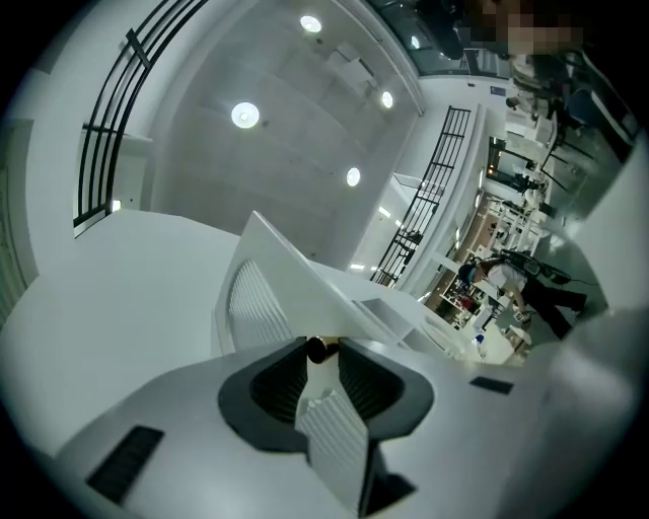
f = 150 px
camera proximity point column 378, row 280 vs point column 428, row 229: Point column 428, row 229.
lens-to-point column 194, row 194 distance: 324 cm.
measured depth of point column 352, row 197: 557 cm.
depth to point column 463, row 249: 488 cm.
